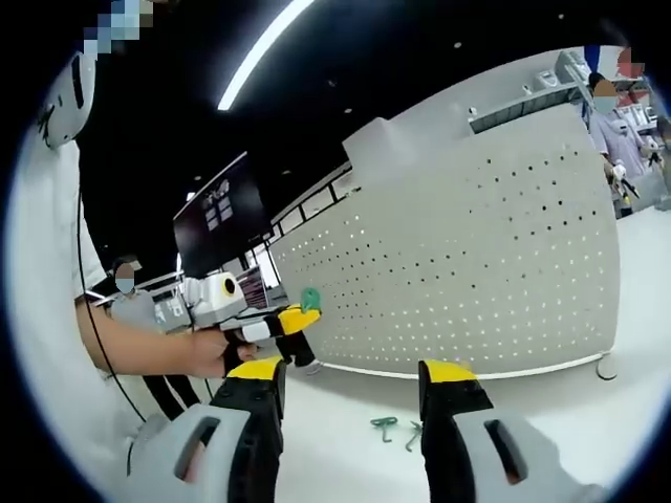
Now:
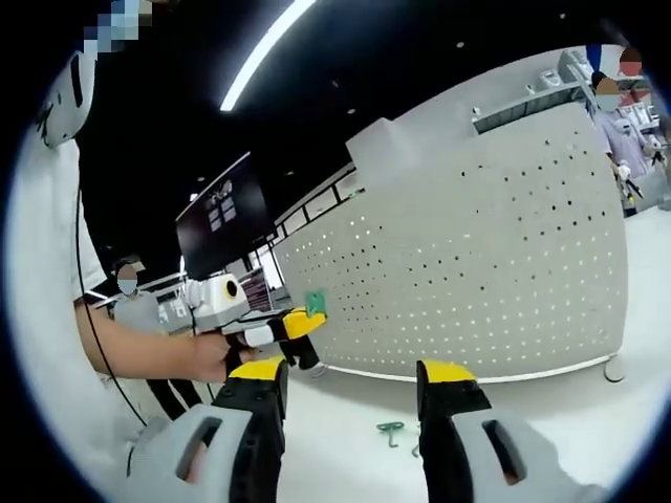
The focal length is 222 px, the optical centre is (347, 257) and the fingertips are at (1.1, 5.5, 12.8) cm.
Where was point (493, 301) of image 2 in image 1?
[484, 299]
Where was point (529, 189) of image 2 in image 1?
[520, 189]
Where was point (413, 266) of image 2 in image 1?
[406, 265]
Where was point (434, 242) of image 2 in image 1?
[426, 241]
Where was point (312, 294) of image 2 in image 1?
[307, 292]
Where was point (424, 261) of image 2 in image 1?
[416, 260]
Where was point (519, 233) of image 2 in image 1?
[510, 232]
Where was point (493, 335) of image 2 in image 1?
[485, 333]
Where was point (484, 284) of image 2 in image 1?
[476, 282]
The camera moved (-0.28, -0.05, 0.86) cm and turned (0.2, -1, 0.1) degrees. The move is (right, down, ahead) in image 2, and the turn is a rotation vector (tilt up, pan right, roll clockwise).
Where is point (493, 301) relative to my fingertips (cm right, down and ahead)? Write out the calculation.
Same point in image 1: (484, 299)
Lens distortion: too large to triangulate
Depth by eye ≈ 26.0 cm
Right of the camera ≈ 20.5 cm
Down from the camera ≈ 6.1 cm
Offset = (right, down, depth) − fingertips = (20.5, 6.1, 26.0) − (1.1, 5.5, 12.8) = (19.4, 0.6, 13.2) cm
Between the fingers? no
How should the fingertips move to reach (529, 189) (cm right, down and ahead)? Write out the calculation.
Same point in image 1: (520, 189)
Lens distortion: too large to triangulate
Depth by eye ≈ 19.3 cm
Right of the camera ≈ 22.2 cm
Down from the camera ≈ -8.4 cm
Offset = (right, down, depth) − fingertips = (22.2, -8.4, 19.3) − (1.1, 5.5, 12.8) = (21.1, -13.9, 6.5) cm
Between the fingers? no
